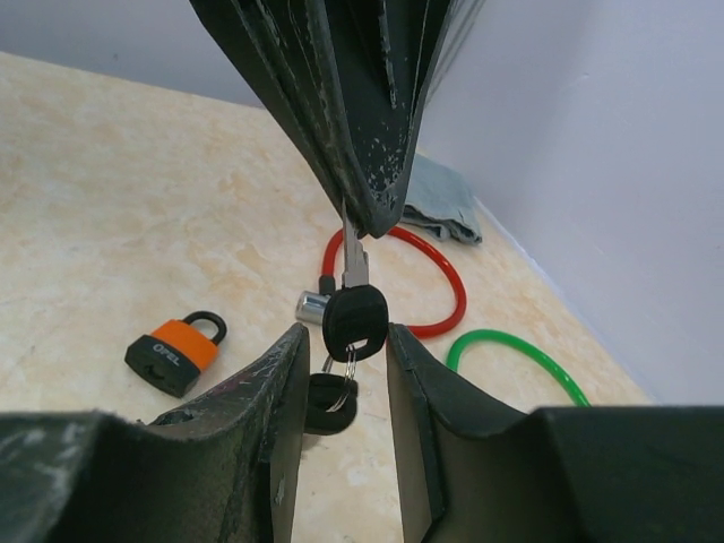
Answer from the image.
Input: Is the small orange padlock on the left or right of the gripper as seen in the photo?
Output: left
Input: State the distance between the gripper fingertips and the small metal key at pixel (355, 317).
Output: about 0.8 inches
